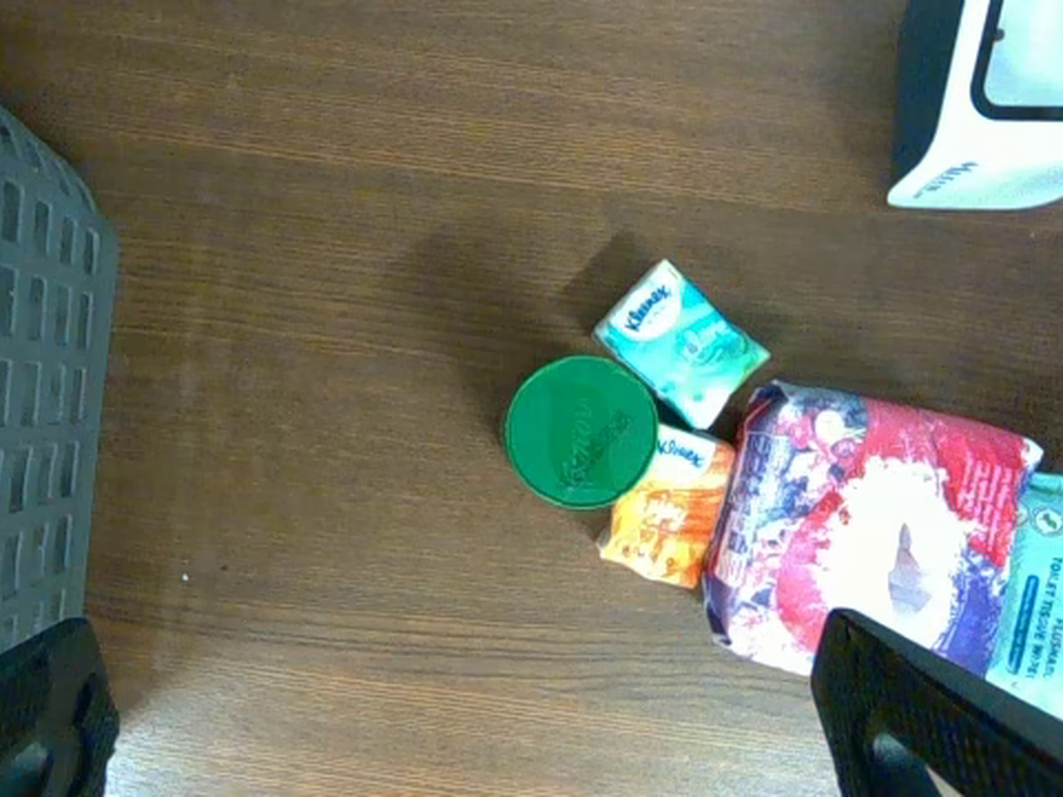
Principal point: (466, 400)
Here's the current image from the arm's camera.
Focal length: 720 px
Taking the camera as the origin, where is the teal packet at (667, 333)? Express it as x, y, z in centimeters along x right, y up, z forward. (10.0, 3.4, 36.0)
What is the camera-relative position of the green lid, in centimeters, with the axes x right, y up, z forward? (5.0, -0.9, 31.0)
